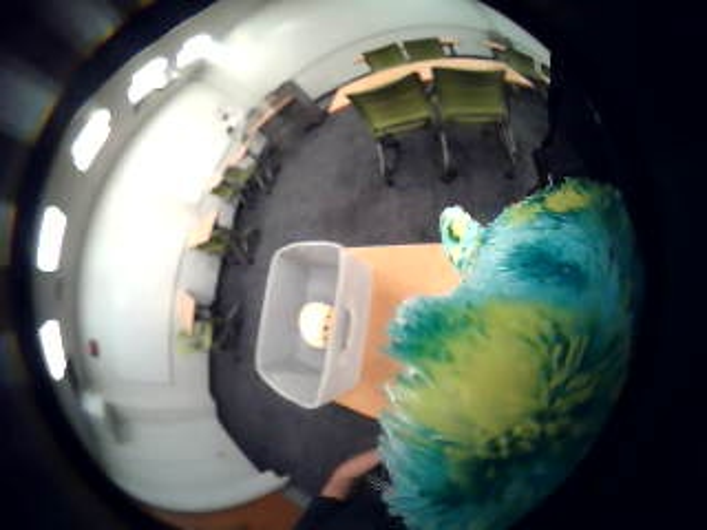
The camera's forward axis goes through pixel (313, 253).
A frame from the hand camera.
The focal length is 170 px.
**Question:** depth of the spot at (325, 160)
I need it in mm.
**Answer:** 1957 millimeters

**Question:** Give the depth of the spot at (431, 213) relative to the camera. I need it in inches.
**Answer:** 41.6 inches

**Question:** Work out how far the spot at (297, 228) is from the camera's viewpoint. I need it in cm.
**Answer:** 184.6 centimeters

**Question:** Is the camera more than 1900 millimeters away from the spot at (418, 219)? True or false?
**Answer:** false

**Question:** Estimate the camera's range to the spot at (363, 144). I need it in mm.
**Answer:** 1676 millimeters

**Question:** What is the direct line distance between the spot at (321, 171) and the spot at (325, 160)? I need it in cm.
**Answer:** 18.1 centimeters

